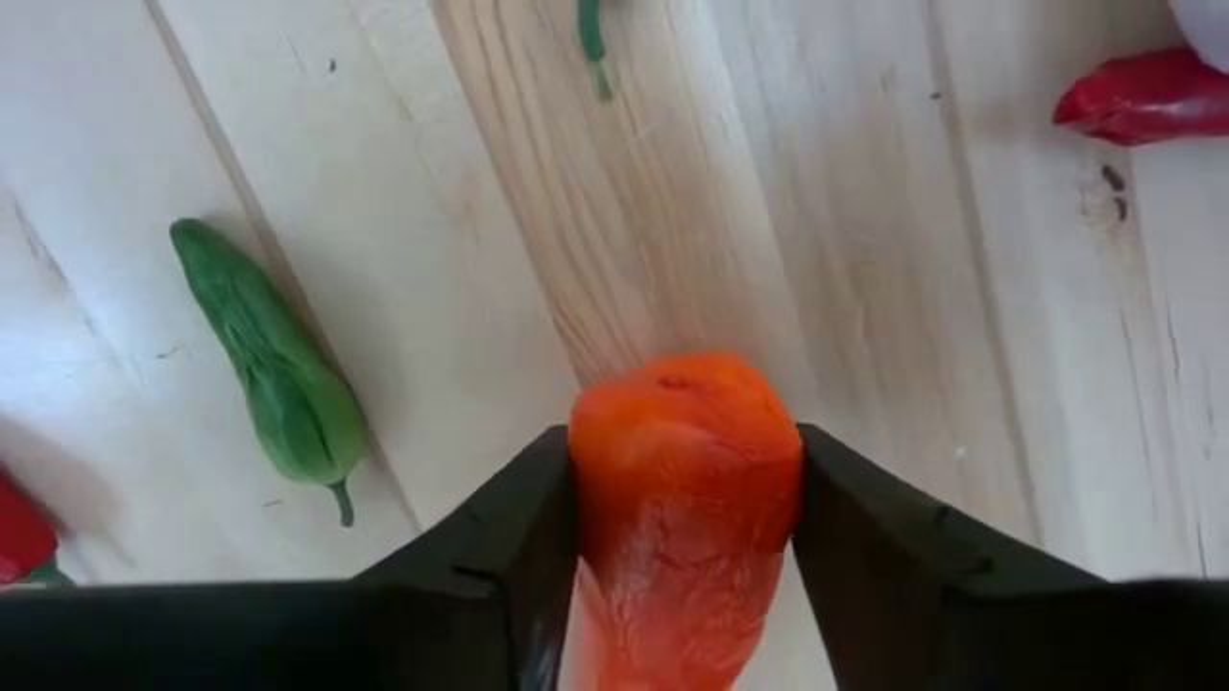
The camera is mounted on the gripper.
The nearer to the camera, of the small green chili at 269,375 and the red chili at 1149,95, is the red chili.
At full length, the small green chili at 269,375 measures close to 6.3 cm.
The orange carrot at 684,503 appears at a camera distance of 8.7 cm.
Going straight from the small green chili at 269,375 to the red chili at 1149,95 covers 15.2 cm.
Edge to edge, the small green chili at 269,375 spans 1.5 cm.
